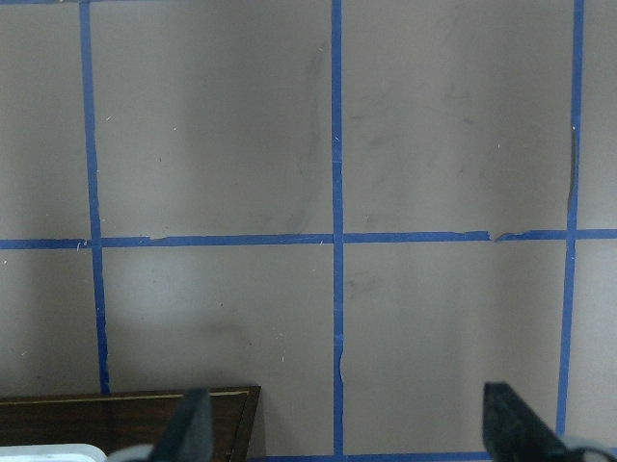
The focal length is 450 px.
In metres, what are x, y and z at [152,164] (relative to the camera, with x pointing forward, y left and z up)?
(0.442, 0.155, 0.068)

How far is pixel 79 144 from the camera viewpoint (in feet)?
1.440

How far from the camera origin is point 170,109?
1.432 feet

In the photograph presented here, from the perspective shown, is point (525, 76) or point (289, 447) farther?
point (289, 447)

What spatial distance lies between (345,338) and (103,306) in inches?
9.86

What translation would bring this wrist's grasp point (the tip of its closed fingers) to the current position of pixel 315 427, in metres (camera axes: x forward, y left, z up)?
(0.314, 0.006, -0.150)

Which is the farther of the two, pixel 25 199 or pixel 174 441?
pixel 25 199

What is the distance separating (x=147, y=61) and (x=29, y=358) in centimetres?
32.7

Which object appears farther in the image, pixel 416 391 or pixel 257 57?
pixel 416 391

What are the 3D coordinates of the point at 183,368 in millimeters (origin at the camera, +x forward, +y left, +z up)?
(466, 131, -141)

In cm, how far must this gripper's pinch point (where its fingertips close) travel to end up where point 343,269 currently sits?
29.8

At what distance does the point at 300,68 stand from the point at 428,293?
0.849ft

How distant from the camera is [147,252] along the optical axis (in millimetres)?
452

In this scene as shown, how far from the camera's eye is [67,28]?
0.427 metres

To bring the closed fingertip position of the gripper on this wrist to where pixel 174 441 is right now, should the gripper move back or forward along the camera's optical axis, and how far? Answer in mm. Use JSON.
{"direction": "back", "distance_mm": 48}

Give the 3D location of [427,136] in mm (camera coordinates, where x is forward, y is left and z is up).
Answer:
(442, -116, 96)

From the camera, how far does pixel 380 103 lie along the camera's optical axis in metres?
0.438

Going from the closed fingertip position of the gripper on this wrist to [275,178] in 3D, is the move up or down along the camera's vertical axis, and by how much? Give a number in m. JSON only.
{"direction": "up", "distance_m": 0.112}

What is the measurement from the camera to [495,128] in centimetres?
44.2

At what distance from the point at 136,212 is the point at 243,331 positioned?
16.2cm

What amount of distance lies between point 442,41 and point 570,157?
6.77 inches

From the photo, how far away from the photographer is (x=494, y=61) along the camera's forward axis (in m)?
0.435

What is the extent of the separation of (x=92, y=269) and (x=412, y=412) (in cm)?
36.4

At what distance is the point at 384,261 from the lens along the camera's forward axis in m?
0.456

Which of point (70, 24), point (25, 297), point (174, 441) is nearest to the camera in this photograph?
point (174, 441)

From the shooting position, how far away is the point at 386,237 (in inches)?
17.85

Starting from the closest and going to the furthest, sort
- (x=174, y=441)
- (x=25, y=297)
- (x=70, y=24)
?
(x=174, y=441)
(x=70, y=24)
(x=25, y=297)
